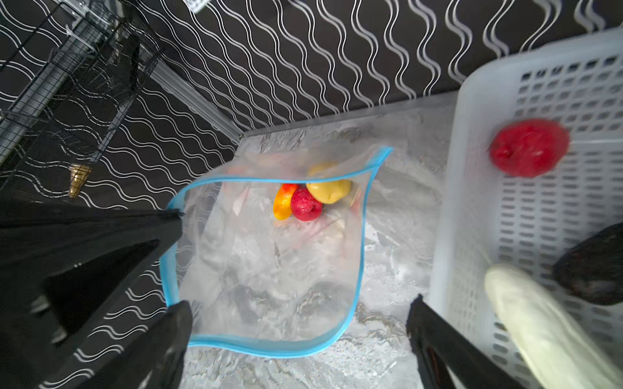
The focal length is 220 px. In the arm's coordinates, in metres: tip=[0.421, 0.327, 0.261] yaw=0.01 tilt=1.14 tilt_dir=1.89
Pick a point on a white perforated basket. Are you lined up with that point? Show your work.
White perforated basket: pixel (518, 220)
Spot straight below the gripper: (410, 329)
Offset right in the picture ≈ 0.142 m
Offset up in the picture ≈ 0.094 m
Picture right, in the arm's axes = (cos(yaw), sin(yaw)) = (cos(0.01), sin(0.01)) = (1.000, 0.010)
Picture up, in the arm's axes = (-sin(yaw), cos(yaw)) = (-0.010, 1.000)
Move = offset right × picture right + offset up × picture up = 0.142 × (1.000, 0.010) + 0.094 × (-0.010, 1.000) = (0.141, 0.095) m
Goal = tip + move = (0.421, 0.327) + (0.141, 0.095) = (0.562, 0.422) m
Length of the move = √(0.141² + 0.095²) = 0.170 m
Lined up (within 0.02 m)? 0.170 ≥ 0.02, so no
